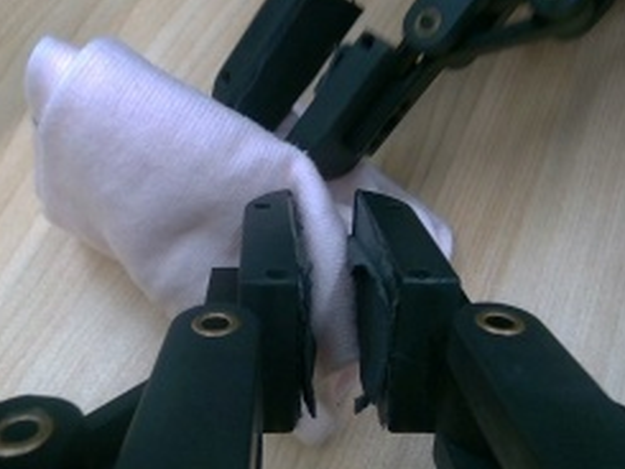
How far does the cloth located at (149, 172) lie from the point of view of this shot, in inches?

Depth: 3.5 in.

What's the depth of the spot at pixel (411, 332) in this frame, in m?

I'd estimate 0.064 m.

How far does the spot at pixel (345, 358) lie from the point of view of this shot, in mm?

Somewhere near 80 mm.

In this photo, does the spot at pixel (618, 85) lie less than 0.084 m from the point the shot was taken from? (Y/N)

N

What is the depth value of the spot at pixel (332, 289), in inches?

Estimated at 3.2 in.

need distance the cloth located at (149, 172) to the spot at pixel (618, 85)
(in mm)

Around 148 mm, point to point.

